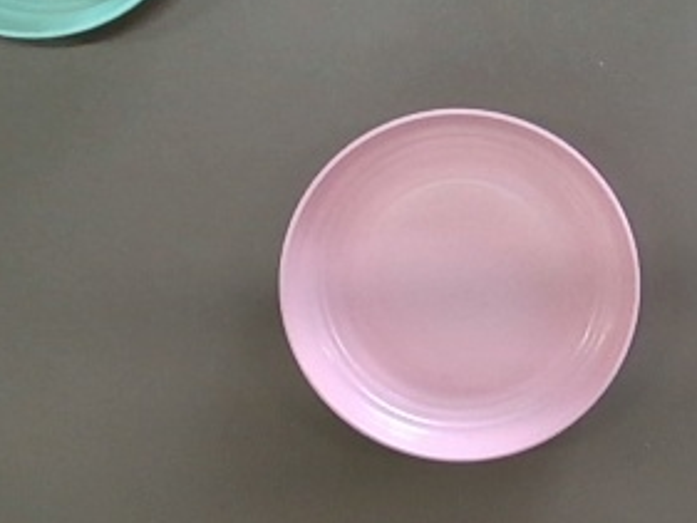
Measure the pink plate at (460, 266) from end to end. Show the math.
Actual size ≈ 19.5 cm
Edges: (281, 285), (638, 285)
Size in the image = 638 - 281 = 357 px
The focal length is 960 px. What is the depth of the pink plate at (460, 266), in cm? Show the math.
Distance = focal length * actual size / size in the image = 960 * 19.5 / 357 = 52.4 cm
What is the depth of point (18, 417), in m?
0.568
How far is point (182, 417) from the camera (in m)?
0.568
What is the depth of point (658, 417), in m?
0.565
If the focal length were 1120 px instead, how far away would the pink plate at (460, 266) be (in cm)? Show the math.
Distance = focal length * actual size / size in the image = 1120 * 19.5 / 357 = 61.2 cm
